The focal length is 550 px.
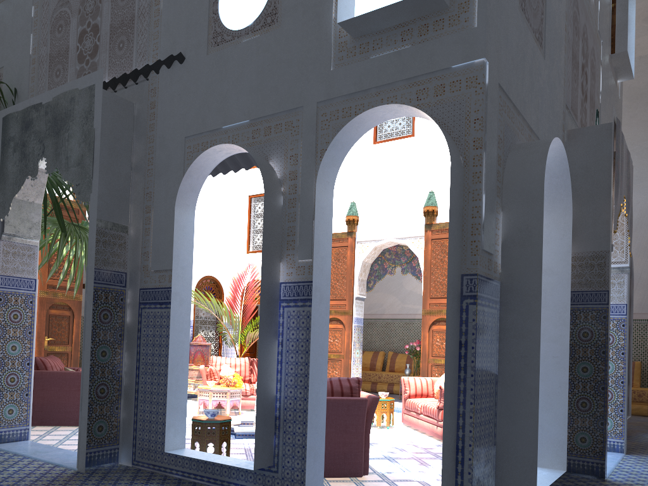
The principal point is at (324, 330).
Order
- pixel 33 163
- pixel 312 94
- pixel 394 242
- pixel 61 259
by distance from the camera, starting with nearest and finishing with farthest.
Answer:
pixel 312 94, pixel 33 163, pixel 61 259, pixel 394 242

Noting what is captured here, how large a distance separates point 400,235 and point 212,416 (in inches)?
177

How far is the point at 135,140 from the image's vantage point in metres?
3.57

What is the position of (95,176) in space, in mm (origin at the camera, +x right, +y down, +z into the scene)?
(-1354, -912, 3289)

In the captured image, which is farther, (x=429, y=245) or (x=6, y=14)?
(x=429, y=245)

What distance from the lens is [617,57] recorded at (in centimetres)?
536

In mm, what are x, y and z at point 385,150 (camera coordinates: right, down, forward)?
(860, -2538, 7803)

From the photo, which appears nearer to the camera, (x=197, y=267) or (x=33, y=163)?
(x=33, y=163)

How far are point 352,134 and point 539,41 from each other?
1.35 metres

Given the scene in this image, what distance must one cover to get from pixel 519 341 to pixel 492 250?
0.42 metres

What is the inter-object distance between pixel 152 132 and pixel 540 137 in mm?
2313

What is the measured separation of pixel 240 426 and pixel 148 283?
9.26 feet

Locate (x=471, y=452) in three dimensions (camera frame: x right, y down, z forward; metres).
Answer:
(0.60, 0.49, 2.24)

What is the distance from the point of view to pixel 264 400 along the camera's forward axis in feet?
9.01

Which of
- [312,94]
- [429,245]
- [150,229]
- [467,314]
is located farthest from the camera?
[429,245]

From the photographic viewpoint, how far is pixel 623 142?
3.87m

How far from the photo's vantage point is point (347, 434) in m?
3.63

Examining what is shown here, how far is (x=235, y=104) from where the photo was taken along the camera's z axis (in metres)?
3.06

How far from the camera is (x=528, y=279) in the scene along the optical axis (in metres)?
2.44

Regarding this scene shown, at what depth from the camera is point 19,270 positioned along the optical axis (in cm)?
405

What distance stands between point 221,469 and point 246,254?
654 centimetres

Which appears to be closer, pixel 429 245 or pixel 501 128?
pixel 501 128

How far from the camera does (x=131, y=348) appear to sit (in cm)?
350
